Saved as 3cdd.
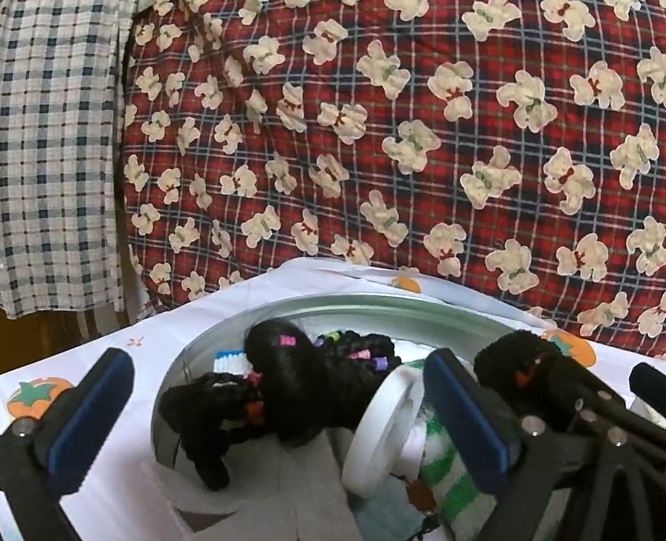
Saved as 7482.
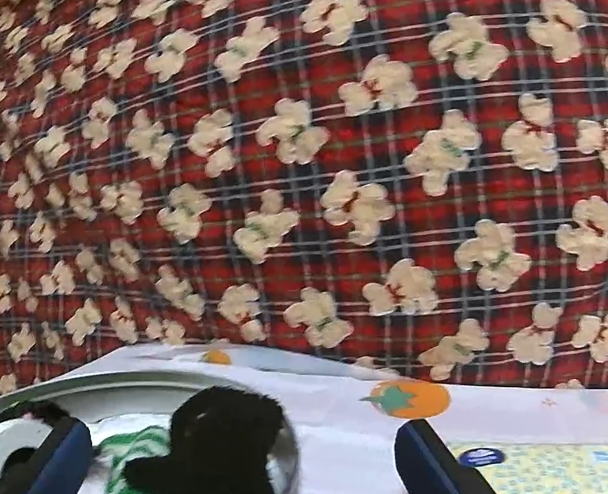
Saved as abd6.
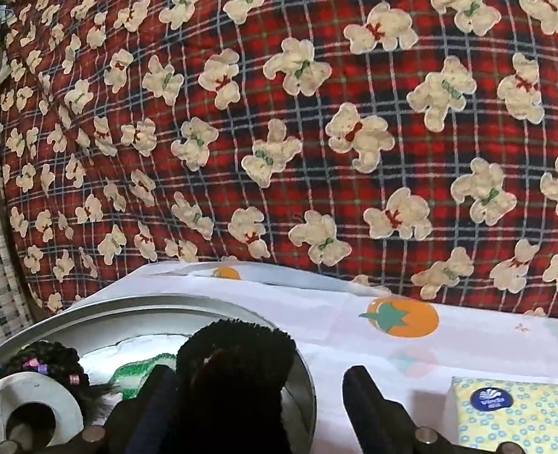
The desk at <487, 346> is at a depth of 10.3 inches.
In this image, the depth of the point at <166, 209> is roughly 18.7 inches.
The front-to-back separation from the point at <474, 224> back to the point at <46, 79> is 6.5 inches.
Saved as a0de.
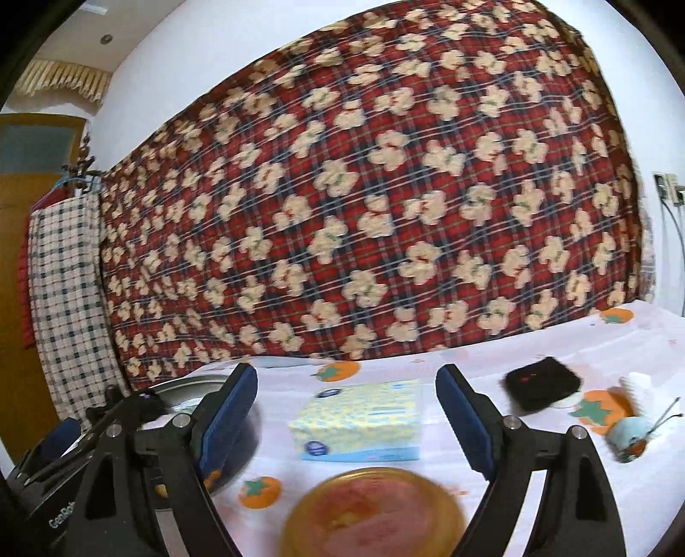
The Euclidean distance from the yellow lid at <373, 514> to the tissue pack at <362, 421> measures 4.2 inches.
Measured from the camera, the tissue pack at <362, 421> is 8.8 inches away.
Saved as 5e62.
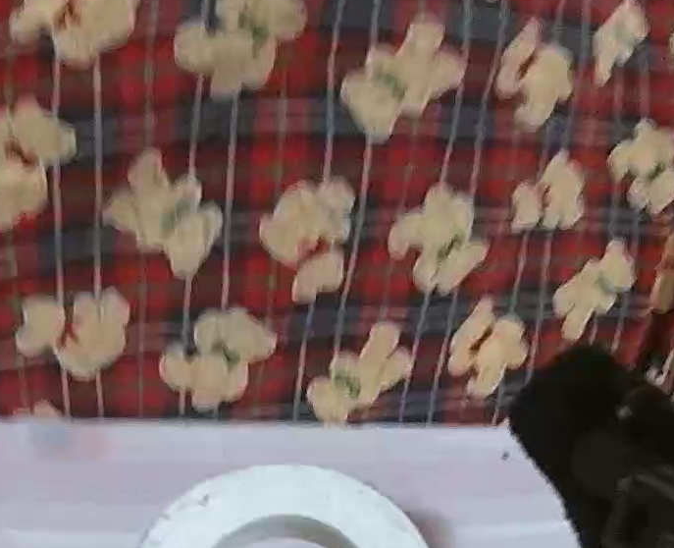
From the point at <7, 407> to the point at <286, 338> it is 7.9 inches.
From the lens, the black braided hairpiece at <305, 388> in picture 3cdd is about 5.3 inches away.
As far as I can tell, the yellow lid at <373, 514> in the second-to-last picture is 4.6 inches from the camera.
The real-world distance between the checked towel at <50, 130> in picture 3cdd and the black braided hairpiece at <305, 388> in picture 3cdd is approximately 31.7 inches.
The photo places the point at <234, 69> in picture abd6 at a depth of 13.7 inches.
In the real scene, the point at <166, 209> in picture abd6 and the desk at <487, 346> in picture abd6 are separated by 18.5 inches, point to point.
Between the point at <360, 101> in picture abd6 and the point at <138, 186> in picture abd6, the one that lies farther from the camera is the point at <138, 186> in picture abd6.
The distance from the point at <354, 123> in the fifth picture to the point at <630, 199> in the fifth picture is 9.5 inches.
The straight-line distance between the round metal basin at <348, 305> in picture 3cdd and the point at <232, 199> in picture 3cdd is 16.5 inches.
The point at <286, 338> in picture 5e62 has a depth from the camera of 15.9 inches.
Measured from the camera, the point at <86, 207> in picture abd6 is 22.8 inches away.
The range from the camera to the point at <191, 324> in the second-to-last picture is 25.4 inches.
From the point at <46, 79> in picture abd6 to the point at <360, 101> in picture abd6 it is 23.3 inches.
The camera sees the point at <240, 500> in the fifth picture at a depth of 4.6 inches.
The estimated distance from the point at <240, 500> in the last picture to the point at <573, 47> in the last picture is 16.2 inches.
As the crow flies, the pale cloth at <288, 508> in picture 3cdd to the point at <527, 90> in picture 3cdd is 17.5 inches.
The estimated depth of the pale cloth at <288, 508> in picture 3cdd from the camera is 4.4 inches.
